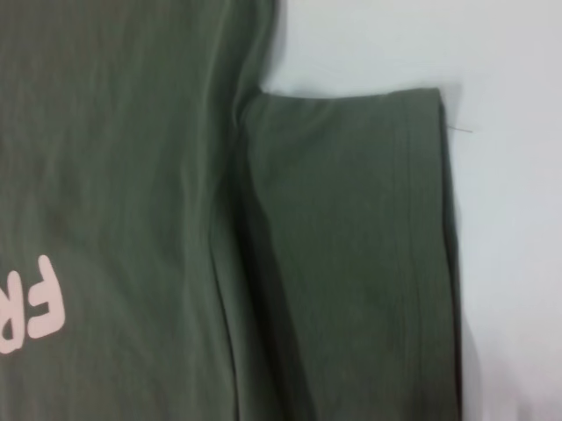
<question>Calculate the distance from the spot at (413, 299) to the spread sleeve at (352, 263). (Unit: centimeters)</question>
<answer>About 2.9 centimeters.</answer>
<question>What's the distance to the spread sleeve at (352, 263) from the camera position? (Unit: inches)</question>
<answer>Its depth is about 8.8 inches.</answer>
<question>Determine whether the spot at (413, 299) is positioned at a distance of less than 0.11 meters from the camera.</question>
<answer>No</answer>
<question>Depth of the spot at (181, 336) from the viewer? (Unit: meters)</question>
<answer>That's 0.264 meters.</answer>
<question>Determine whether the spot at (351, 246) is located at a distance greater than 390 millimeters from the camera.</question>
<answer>No</answer>
